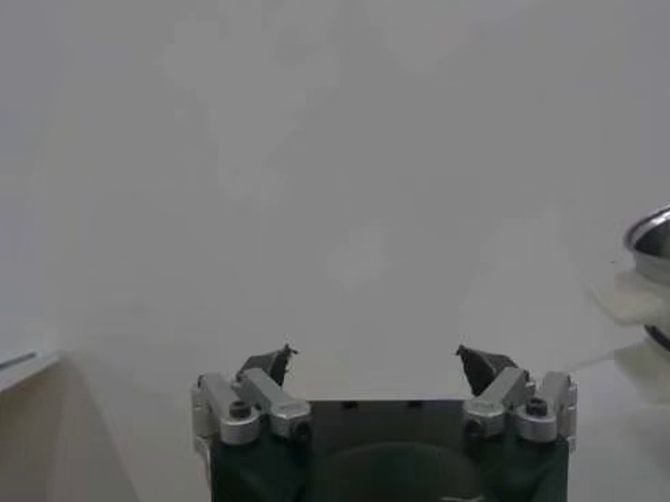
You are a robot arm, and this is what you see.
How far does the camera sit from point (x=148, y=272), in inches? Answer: The depth is 23.5 inches.
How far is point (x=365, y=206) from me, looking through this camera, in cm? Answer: I'd estimate 58.0 centimeters.
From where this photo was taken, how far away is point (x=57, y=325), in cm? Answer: About 61.0 centimeters from the camera.
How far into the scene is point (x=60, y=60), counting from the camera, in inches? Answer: That's 21.7 inches.
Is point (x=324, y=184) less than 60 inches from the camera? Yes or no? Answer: Yes.
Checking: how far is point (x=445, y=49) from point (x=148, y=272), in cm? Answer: Around 47.1 centimeters.
